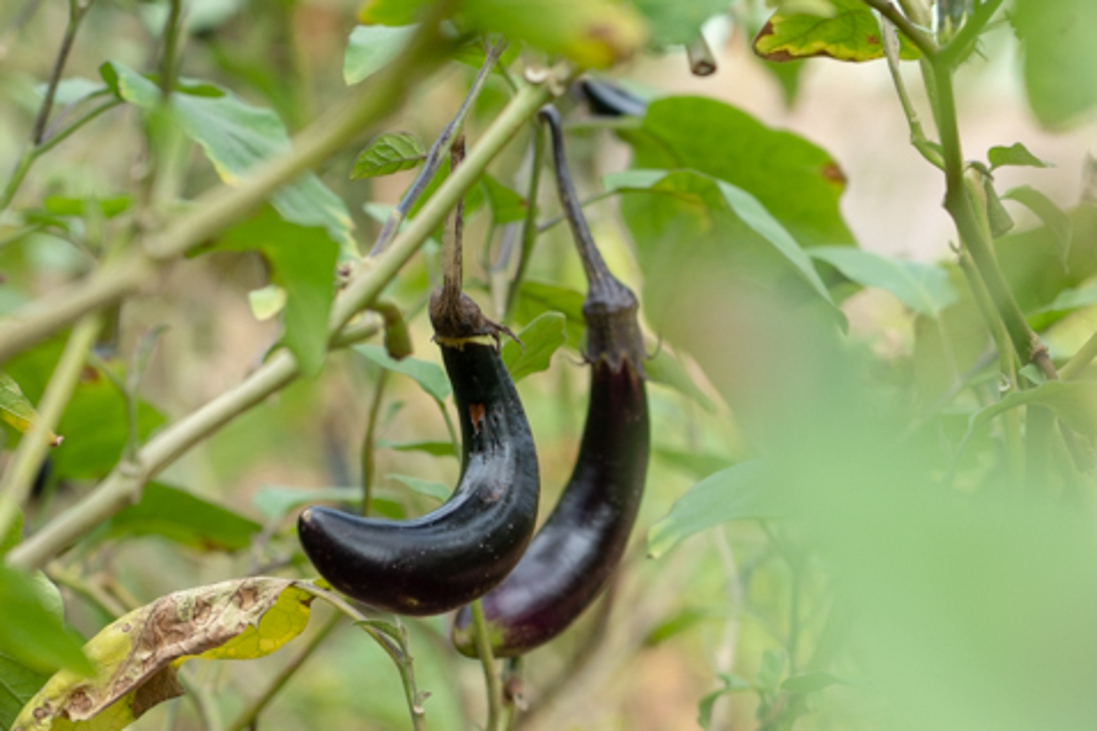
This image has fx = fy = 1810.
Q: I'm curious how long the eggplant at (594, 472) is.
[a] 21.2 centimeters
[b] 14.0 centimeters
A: a
